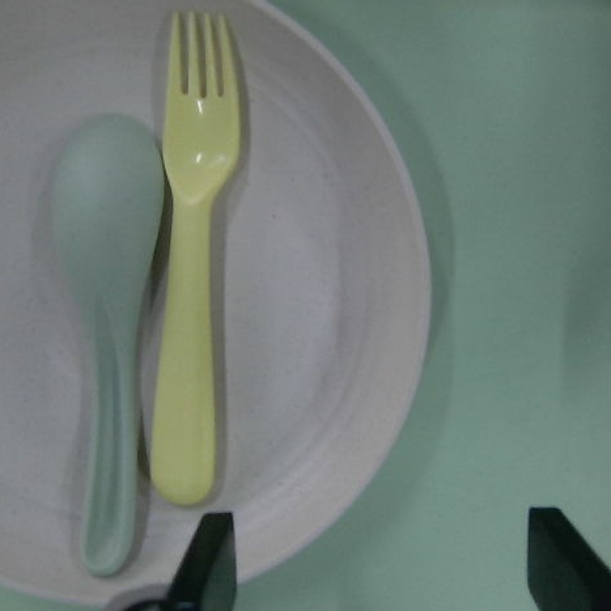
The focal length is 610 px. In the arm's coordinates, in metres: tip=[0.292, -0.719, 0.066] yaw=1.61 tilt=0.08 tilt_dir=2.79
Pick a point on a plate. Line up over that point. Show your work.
Plate: pixel (323, 271)
Going straight down, the gripper lands at: (365, 481)
Offset right in the image ≈ -0.013 m
Offset up in the image ≈ 0.073 m
Image right, in the arm's axes = (cos(yaw), sin(yaw)) = (cos(1.61), sin(1.61)) = (-0.039, 0.999)
Image up, in the arm's axes = (-sin(yaw), cos(yaw)) = (-0.999, -0.039)
Move = offset right × image right + offset up × image up = -0.013 × (-0.039, 0.999) + 0.073 × (-0.999, -0.039) = (-0.072, -0.016) m
Goal = tip + move = (0.292, -0.719) + (-0.072, -0.016) = (0.220, -0.735) m
Distance to move = √((-0.072)² + (-0.016)²) = 0.074 m
Already lined up (within 0.02 m)? 0.074 ≥ 0.02, so no
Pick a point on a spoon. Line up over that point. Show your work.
Spoon: pixel (109, 186)
Going straight down, the gripper lands at: (365, 481)
Offset right in the image ≈ -0.080 m
Offset up in the image ≈ 0.100 m
Image right, in the arm's axes = (cos(yaw), sin(yaw)) = (cos(1.61), sin(1.61)) = (-0.039, 0.999)
Image up, in the arm's axes = (-sin(yaw), cos(yaw)) = (-0.999, -0.039)
Move = offset right × image right + offset up × image up = -0.080 × (-0.039, 0.999) + 0.100 × (-0.999, -0.039) = (-0.097, -0.084) m
Goal = tip + move = (0.292, -0.719) + (-0.097, -0.084) = (0.195, -0.803) m
Distance to move = √((-0.097)² + (-0.084)²) = 0.128 m
Already lined up (within 0.02 m)? 0.128 ≥ 0.02, so no
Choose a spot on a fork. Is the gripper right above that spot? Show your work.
Fork: pixel (202, 127)
Going straight down, the gripper lands at: (365, 481)
Offset right in the image ≈ -0.051 m
Offset up in the image ≈ 0.119 m
Image right, in the arm's axes = (cos(yaw), sin(yaw)) = (cos(1.61), sin(1.61)) = (-0.039, 0.999)
Image up, in the arm's axes = (-sin(yaw), cos(yaw)) = (-0.999, -0.039)
Move = offset right × image right + offset up × image up = -0.051 × (-0.039, 0.999) + 0.119 × (-0.999, -0.039) = (-0.117, -0.056) m
Goal = tip + move = (0.292, -0.719) + (-0.117, -0.056) = (0.175, -0.775) m
Distance to move = √((-0.117)² + (-0.056)²) = 0.130 m
Lined up (within 0.02 m)? 0.130 ≥ 0.02, so no
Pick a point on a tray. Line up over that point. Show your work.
Tray: pixel (559, 127)
Going straight down, the gripper lands at: (365, 481)
Offset right in the image ≈ 0.070 m
Offset up in the image ≈ 0.120 m
Image right, in the arm's axes = (cos(yaw), sin(yaw)) = (cos(1.61), sin(1.61)) = (-0.039, 0.999)
Image up, in the arm's axes = (-sin(yaw), cos(yaw)) = (-0.999, -0.039)
Move = offset right × image right + offset up × image up = 0.070 × (-0.039, 0.999) + 0.120 × (-0.999, -0.039) = (-0.123, 0.065) m
Goal = tip + move = (0.292, -0.719) + (-0.123, 0.065) = (0.169, -0.654) m
Distance to move = √((-0.123)² + 0.065²) = 0.139 m
Already lined up (within 0.02 m)? 0.139 ≥ 0.02, so no
